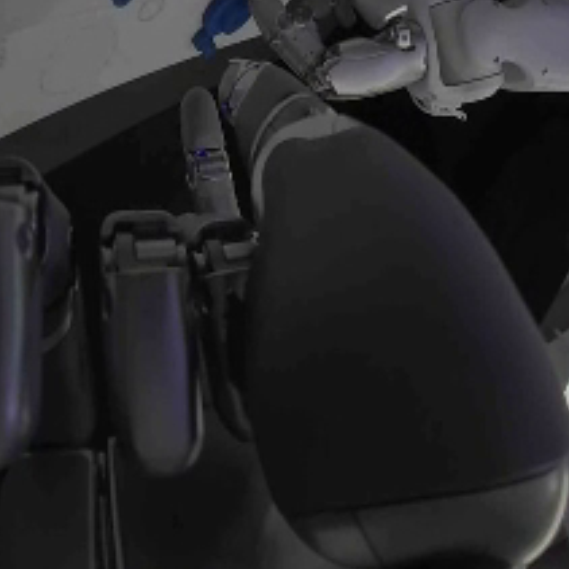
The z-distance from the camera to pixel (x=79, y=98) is 24.0 centimetres.
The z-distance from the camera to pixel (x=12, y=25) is 11.8 centimetres.
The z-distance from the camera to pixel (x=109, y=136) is 36.0 centimetres.
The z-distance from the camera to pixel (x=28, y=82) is 17.6 centimetres.
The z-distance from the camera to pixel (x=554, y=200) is 98.9 centimetres.
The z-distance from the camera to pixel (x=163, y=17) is 23.0 centimetres.
